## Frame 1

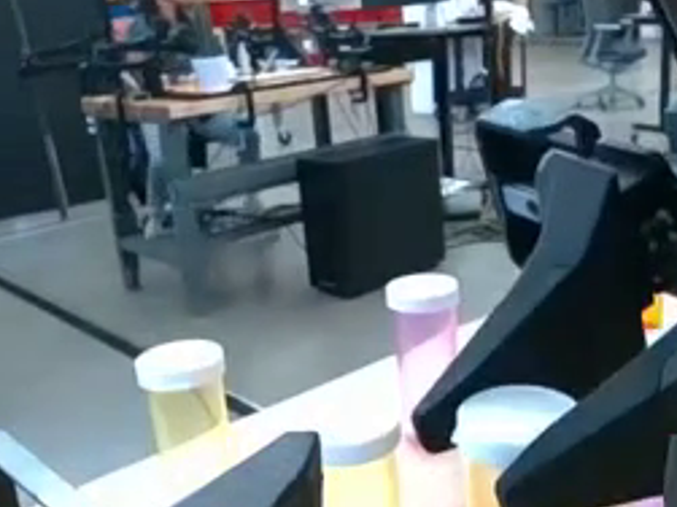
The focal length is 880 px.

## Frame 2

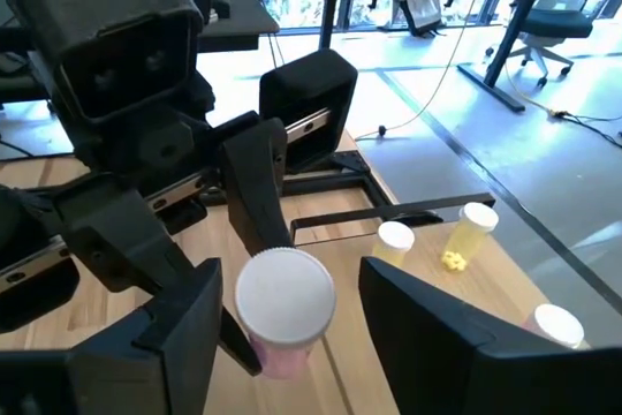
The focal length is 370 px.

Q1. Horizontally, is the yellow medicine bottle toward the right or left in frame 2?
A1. right

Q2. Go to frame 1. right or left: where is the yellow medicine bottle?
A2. left

